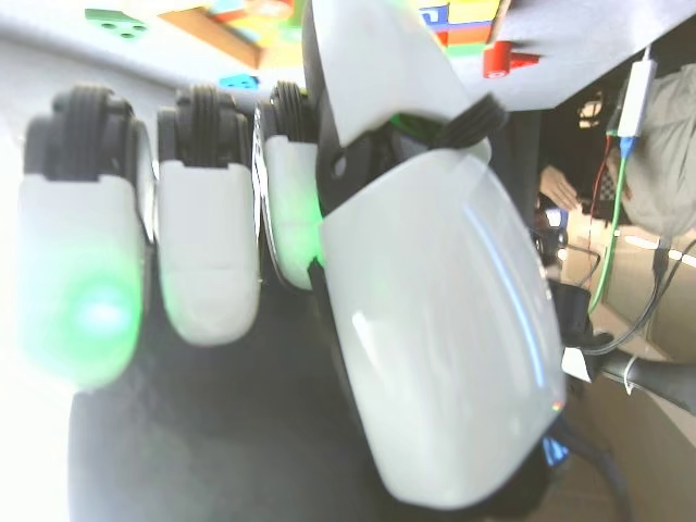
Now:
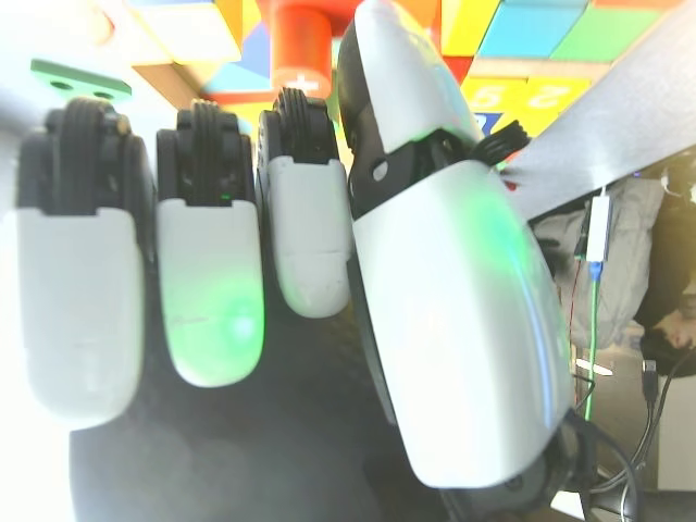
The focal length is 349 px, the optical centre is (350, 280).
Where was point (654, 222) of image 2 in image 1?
out of view
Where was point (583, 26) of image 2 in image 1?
out of view
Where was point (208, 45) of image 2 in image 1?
out of view
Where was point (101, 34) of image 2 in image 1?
out of view
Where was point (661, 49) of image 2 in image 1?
out of view
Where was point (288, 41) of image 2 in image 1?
out of view
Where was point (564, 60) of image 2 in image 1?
out of view
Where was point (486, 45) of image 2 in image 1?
out of view
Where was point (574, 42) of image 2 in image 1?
out of view
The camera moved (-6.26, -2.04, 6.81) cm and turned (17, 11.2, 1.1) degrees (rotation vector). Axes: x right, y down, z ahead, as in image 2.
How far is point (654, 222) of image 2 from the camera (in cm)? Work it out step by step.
Match in image 1: out of view, so can't triangulate
Depth by eye ≈ 135.7 cm
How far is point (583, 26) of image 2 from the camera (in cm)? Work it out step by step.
Match in image 1: out of view, so can't triangulate
Depth by eye ≈ 12.8 cm
